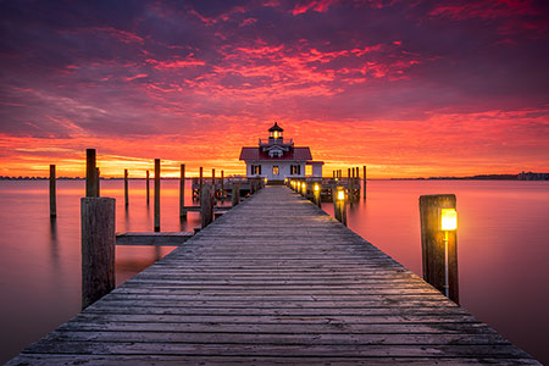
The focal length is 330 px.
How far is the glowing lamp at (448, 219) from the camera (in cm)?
419.9
